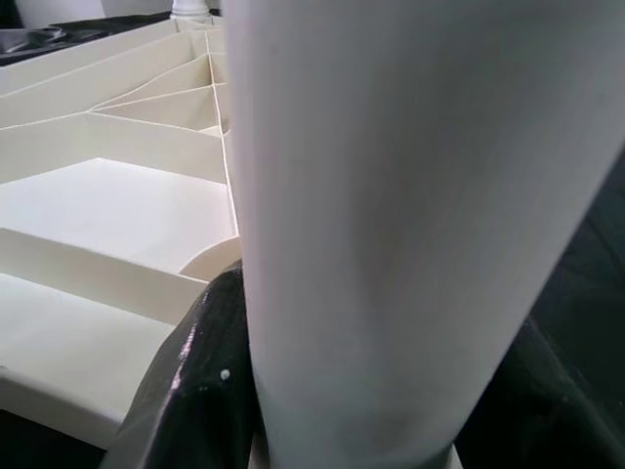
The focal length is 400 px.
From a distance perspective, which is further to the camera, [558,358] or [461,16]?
[558,358]

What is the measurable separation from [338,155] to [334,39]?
0.01 metres

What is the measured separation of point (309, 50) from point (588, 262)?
196 mm

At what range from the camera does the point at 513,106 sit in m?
0.04

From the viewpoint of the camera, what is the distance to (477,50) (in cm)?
3.9

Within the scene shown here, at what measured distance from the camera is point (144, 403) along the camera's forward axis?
0.06 meters

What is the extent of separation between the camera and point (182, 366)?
57mm

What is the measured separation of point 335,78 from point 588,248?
0.20 m

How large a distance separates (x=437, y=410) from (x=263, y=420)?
0.090 ft

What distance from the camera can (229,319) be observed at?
63 mm

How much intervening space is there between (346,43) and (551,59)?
21 mm

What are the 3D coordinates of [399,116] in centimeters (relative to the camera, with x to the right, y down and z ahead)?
(1.0, -1.2, 4.3)

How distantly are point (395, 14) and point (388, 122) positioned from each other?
1.1cm

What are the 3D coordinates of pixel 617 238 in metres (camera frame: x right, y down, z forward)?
(0.158, 0.005, 0.203)

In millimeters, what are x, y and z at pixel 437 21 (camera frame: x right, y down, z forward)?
(12, -20, 38)

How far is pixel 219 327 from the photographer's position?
6.2 centimetres

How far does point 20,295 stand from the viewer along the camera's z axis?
135 millimetres

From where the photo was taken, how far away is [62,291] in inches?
5.44

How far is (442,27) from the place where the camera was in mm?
39
